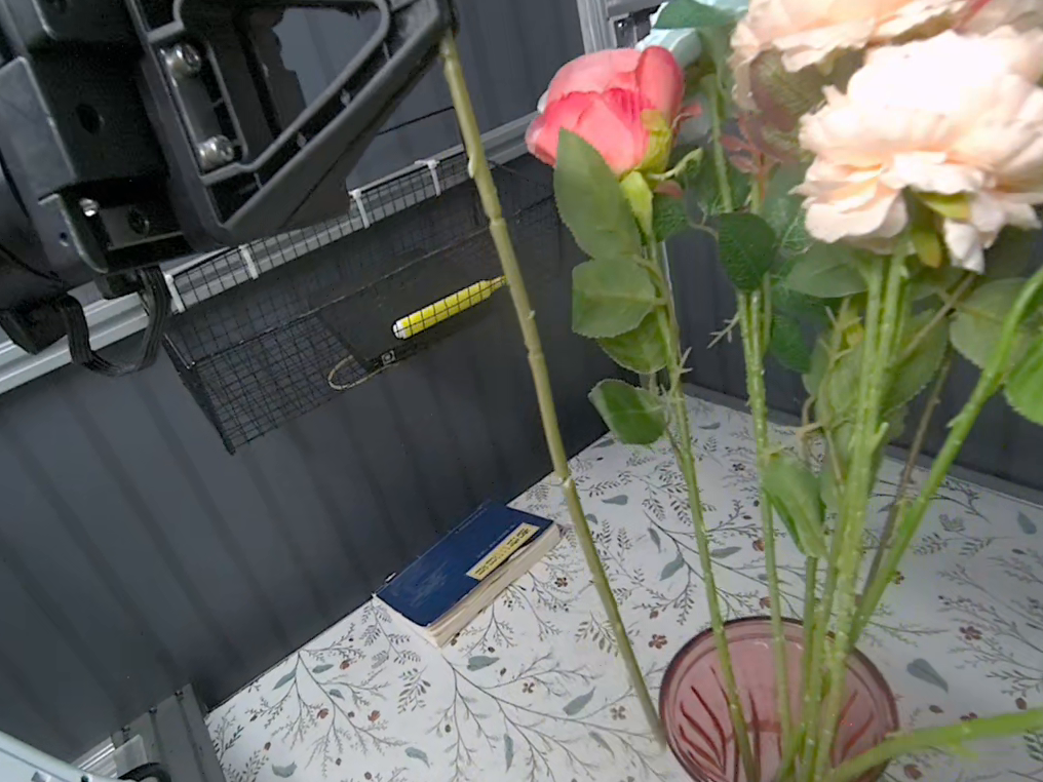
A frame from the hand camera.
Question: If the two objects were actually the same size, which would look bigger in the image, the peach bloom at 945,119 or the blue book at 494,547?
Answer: the peach bloom

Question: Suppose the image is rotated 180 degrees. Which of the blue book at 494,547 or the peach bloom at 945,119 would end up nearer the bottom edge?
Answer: the peach bloom

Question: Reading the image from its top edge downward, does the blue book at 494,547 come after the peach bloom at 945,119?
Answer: yes

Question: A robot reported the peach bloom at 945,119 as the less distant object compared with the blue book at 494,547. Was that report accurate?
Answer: yes

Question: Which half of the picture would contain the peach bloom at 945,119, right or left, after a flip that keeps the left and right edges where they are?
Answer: right

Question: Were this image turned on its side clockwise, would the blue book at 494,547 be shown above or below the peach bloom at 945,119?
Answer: above

